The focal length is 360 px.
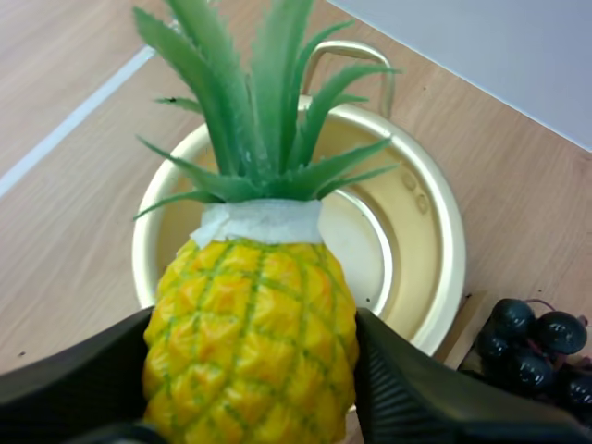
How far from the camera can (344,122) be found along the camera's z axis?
195 mm

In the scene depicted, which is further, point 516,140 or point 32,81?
point 32,81

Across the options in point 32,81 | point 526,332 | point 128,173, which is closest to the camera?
point 526,332

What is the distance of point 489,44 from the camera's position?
0.978 feet

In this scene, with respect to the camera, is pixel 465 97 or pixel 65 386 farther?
pixel 465 97

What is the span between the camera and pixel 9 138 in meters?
0.279

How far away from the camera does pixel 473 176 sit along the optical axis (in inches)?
10.36

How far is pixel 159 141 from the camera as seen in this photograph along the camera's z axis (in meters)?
0.276

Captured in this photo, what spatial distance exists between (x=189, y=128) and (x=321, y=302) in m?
0.231

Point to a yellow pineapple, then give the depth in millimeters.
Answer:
(250, 325), 81 millimeters

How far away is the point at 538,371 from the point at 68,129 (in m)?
0.348

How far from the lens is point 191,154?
0.628 ft

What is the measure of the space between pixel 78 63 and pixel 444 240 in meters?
0.320

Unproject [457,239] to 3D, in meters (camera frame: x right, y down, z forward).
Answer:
(0.077, 0.007, 0.173)

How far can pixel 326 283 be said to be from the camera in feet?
0.307

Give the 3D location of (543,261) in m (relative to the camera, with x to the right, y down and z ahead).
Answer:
(0.167, 0.025, 0.243)

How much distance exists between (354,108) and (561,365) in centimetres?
16.9

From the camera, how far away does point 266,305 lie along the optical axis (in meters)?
0.083
